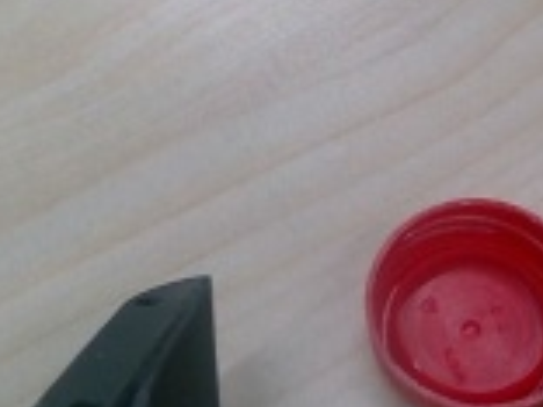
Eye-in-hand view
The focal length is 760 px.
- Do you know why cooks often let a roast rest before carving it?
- Resting helps the meat hold on to its juices when it is cut.
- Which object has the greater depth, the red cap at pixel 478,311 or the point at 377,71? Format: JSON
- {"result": "point at 377,71"}
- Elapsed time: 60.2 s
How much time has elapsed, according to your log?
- The elapsed time is 60.2 seconds.
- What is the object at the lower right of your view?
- A red plastic bottle cap
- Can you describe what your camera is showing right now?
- A round red plastic cap sits with its open side up on a light wood-grain surface, with a dark angular object at the bottom left edge.
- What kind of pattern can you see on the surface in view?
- The surface has a pale wood-grain pattern with soft diagonal streaks.
